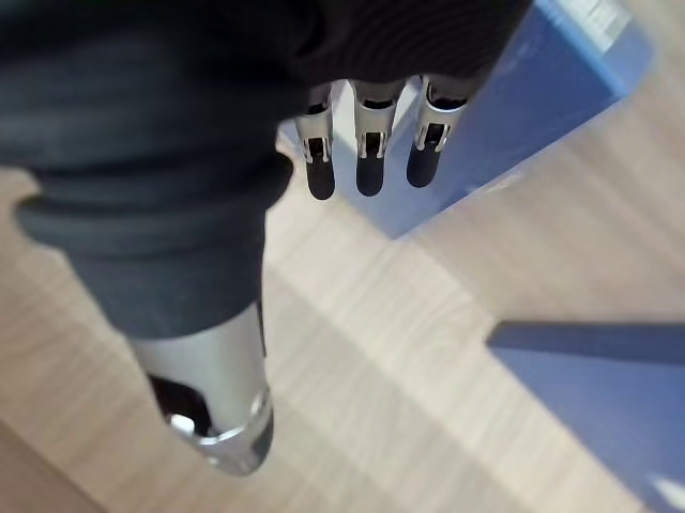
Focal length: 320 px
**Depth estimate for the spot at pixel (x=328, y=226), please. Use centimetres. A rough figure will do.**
38 centimetres.

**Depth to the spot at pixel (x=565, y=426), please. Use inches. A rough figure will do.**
16 inches.

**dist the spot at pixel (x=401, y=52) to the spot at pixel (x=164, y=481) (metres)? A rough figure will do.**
0.42 metres.

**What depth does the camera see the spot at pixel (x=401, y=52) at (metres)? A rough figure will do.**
0.06 metres.

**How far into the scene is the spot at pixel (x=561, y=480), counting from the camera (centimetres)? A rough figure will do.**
41 centimetres.

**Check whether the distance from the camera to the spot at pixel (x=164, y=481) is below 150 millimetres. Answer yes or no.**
No.

